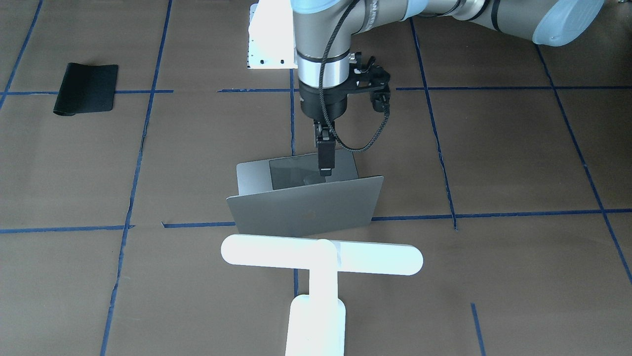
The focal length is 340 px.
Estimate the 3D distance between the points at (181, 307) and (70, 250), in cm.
29.6
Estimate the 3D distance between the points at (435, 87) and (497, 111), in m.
0.19
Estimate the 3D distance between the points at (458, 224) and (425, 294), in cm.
19.6
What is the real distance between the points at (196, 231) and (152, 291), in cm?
15.9
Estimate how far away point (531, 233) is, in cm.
84.8
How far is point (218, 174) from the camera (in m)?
0.88
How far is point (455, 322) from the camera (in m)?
0.75
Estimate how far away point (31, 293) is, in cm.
74.6
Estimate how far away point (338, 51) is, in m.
0.44
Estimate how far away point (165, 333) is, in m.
0.72
